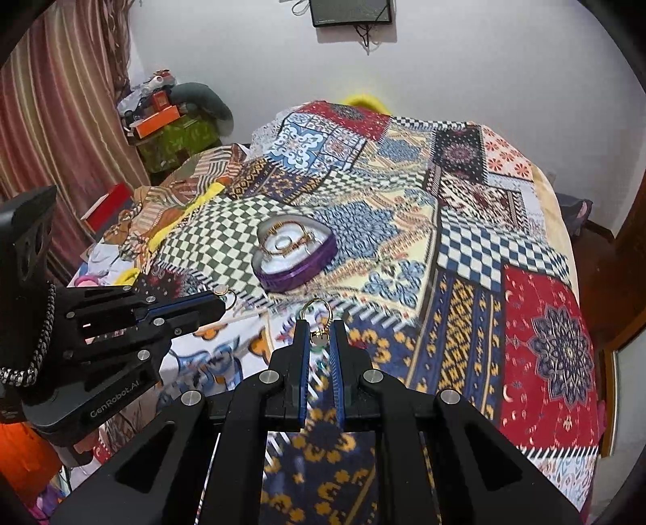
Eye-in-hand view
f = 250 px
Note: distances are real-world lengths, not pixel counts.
direct distance the spot at pixel column 245, row 374–the spot at pixel column 463, row 268 ... 23.2 centimeters.
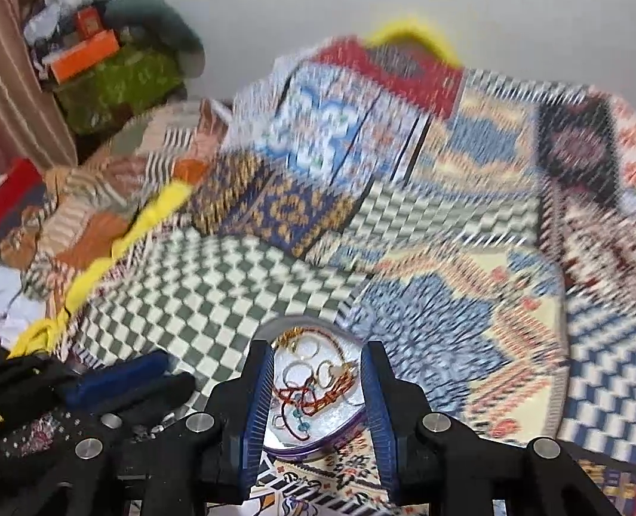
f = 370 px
direct distance the spot at pixel column 93, row 215–the spot at pixel column 202, row 466 ... 80.3 centimeters.
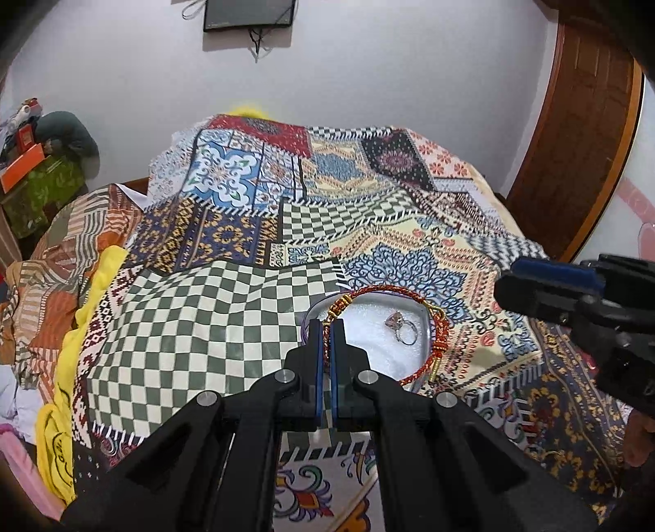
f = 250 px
direct distance the spot at pixel column 337, row 379–the spot at pixel column 187, row 336 ... 15.0 centimeters.
